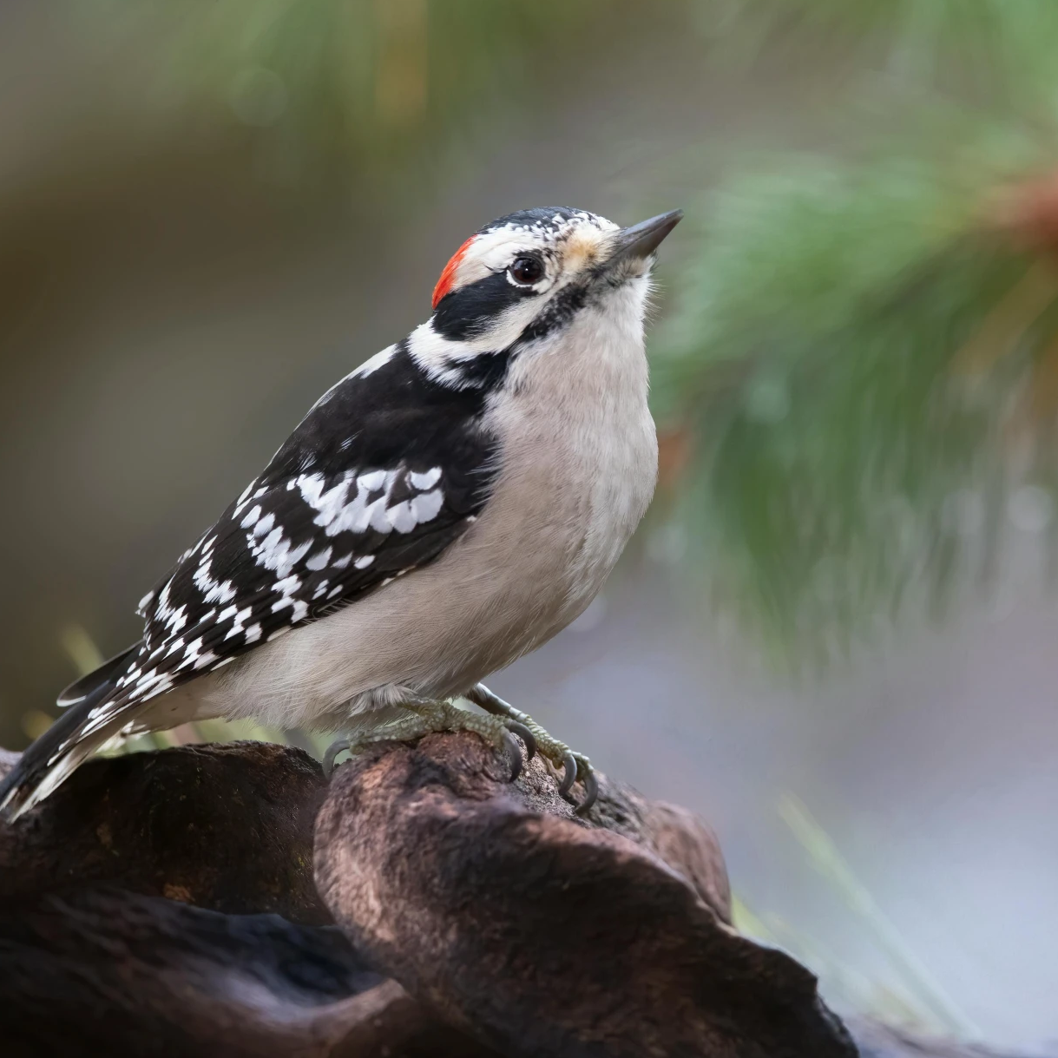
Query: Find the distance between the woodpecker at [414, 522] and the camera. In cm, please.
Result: 45.1
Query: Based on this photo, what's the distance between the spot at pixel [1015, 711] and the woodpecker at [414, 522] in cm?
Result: 32.4
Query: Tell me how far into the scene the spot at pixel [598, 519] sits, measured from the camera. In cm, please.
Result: 45.5
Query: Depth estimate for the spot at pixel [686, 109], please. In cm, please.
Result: 70.6
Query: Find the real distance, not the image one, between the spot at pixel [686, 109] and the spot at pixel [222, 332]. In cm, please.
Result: 13.9
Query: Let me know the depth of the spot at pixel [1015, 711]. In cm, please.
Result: 73.5
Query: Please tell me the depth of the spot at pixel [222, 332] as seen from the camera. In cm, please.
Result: 71.5
